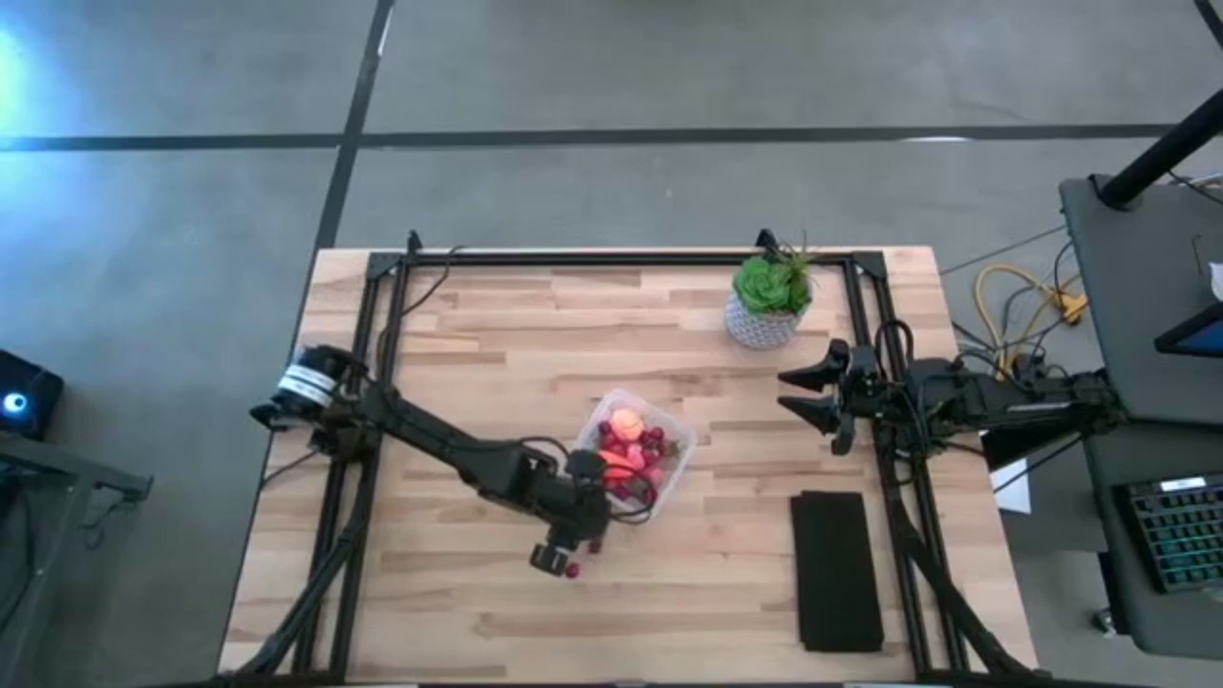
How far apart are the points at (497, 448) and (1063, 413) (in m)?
0.819
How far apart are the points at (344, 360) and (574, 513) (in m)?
0.330
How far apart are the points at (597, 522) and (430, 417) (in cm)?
28.3
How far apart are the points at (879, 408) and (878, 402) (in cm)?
0.9
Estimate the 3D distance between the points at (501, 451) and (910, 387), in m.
0.530
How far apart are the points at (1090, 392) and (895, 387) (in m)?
0.270
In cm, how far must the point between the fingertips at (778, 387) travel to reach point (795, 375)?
3.3
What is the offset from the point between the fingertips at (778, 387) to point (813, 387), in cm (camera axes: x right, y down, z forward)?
5.7, 0.2, 2.3
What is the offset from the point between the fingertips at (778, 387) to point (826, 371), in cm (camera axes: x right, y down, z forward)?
6.9, -2.2, 0.1
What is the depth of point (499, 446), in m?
0.764
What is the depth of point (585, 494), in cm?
77.9
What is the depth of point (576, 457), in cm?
93.7
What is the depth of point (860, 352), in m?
0.814
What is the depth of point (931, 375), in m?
0.758
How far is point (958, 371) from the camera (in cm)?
75.9
